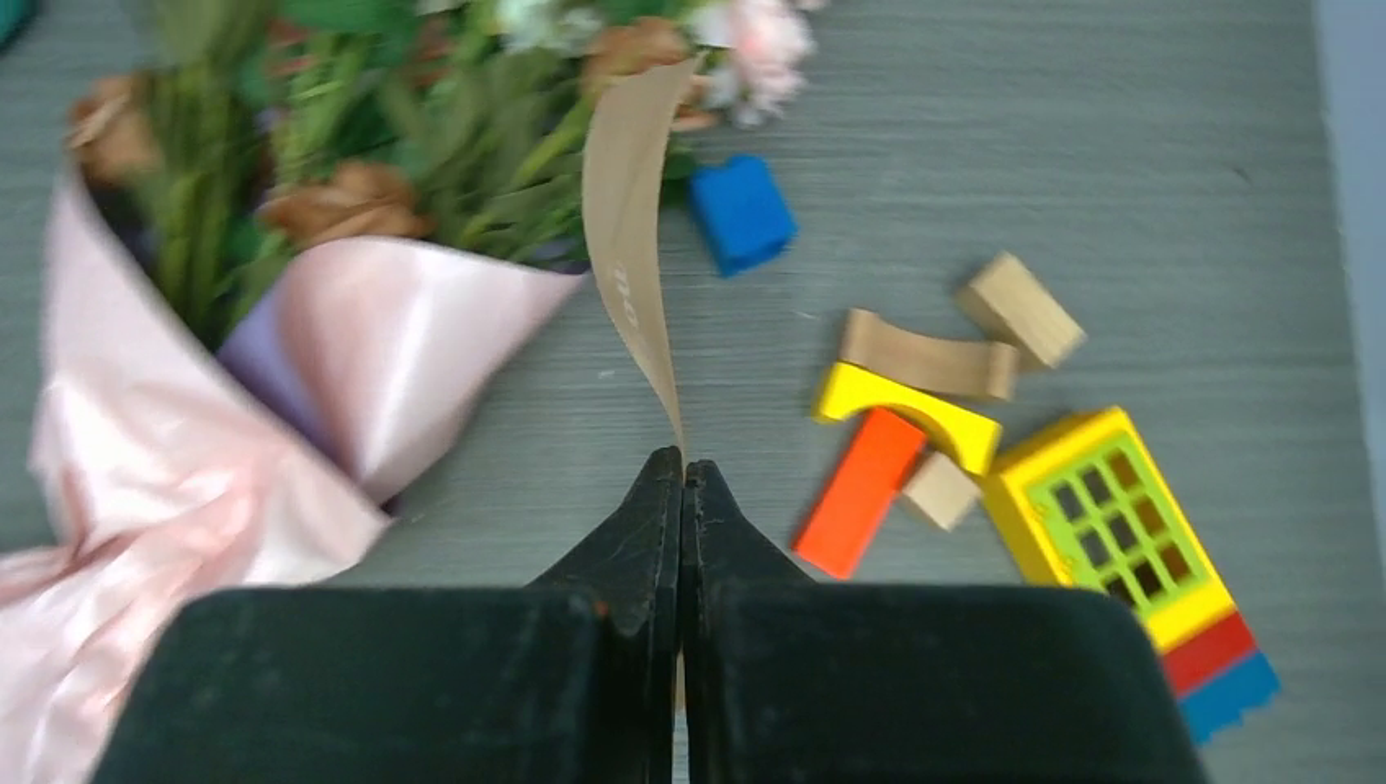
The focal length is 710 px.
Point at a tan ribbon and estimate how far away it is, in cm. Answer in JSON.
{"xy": [633, 118], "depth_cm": 13.9}
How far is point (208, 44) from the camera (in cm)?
25.5
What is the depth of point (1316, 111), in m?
0.37
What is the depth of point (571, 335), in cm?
32.4
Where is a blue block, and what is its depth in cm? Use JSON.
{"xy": [742, 216], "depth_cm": 30.2}
